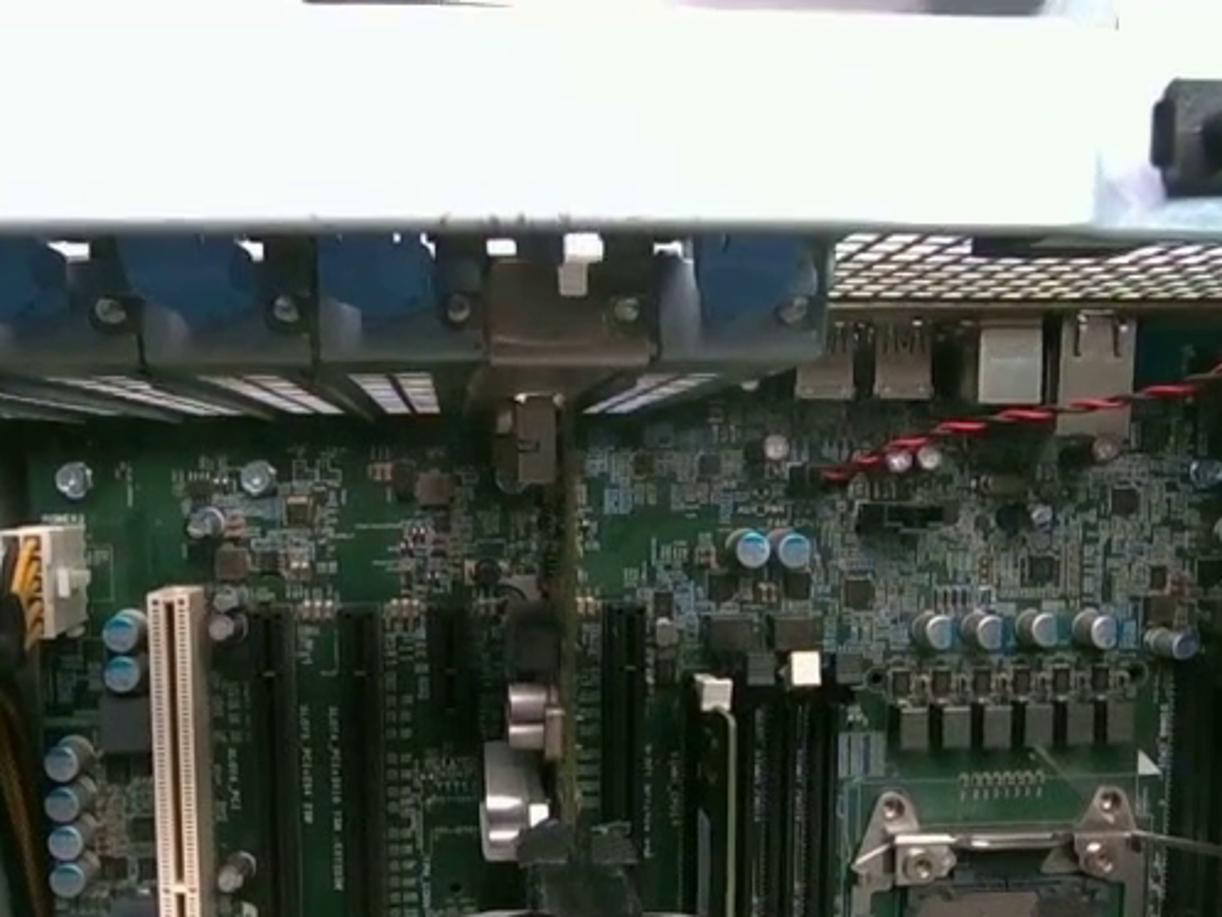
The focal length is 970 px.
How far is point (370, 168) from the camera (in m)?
0.07
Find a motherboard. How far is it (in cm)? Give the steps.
Pixel: (866, 704)
Edges: (43, 664), (1174, 685)
Size in the image = √((1174 − 43)² + (685 − 664)²) = 1131 px
Actual size ≈ 27.4 cm
Depth = focal length × actual size / size in the image = 970 × 27.4 / 1131 = 23.5 cm
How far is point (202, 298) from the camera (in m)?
0.11
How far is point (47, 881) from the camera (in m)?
0.22
